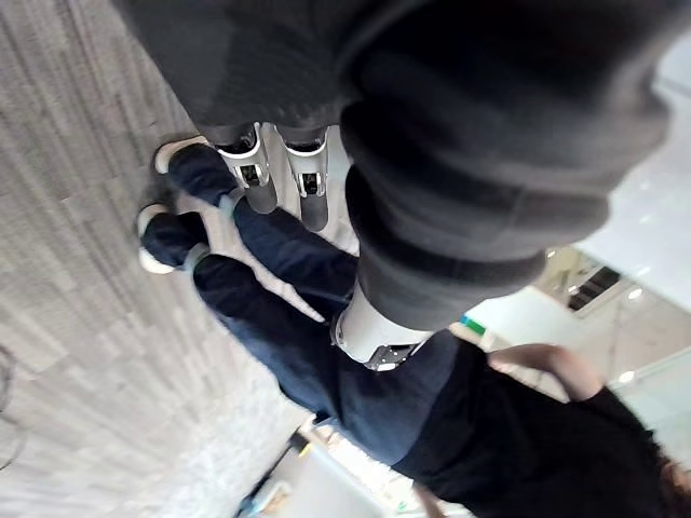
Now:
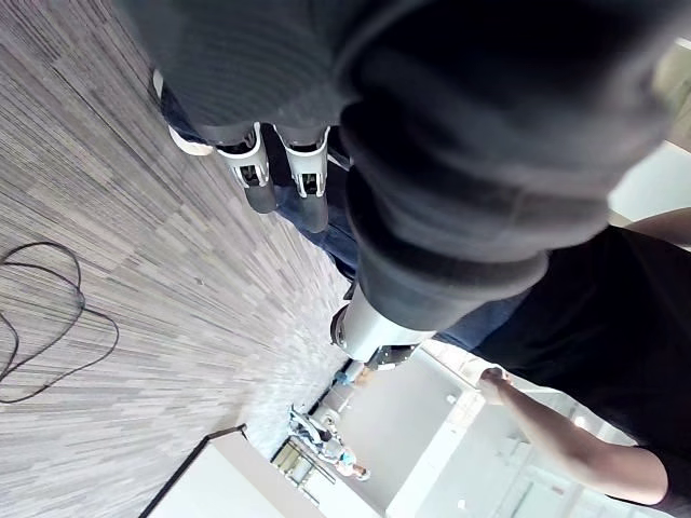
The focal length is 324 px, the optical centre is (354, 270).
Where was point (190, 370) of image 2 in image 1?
[79, 493]
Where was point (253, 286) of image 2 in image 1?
[173, 393]
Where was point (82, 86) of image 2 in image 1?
[80, 218]
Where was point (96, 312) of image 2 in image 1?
[8, 417]
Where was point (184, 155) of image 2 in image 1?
[145, 273]
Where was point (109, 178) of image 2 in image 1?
[71, 288]
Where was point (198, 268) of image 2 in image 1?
[124, 373]
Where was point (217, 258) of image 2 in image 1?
[146, 363]
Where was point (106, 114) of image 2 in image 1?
[90, 239]
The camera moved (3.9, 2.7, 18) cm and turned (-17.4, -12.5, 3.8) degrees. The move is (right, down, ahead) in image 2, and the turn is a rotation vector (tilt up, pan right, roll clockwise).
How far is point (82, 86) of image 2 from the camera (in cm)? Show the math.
In image 1: (80, 218)
Lens distortion: small
With the camera's turn undone = (80, 218) rotated by (17.4, 12.5, -3.8) degrees = (162, 140)
Shift in x = 162 - 82 = 80 px
Pixels from centre = 162 - 354 = -192 px
Depth = (focal length × move right - pixels from centre × move ahead) / shift = (324 × 3.9 - (-192) × 18) / 80 = (1263.6 - (-3456)) / 80 = 4719.6 / 80 = 59.0 cm
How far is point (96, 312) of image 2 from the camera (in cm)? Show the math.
In image 1: (8, 417)
Lens distortion: too large to triangulate
Estimated depth ≈ 91.5 cm
